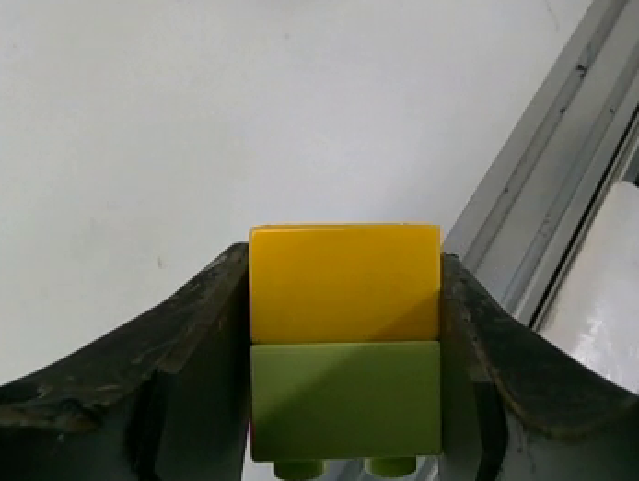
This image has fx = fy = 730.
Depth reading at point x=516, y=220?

Around 40.5 cm

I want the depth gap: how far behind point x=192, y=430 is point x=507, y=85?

Around 32.7 cm

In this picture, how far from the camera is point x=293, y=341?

Around 12.1 cm

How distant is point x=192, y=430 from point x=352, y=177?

Around 29.6 cm

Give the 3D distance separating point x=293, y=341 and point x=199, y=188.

Around 25.5 cm

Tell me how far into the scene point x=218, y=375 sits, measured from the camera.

Around 11.0 cm

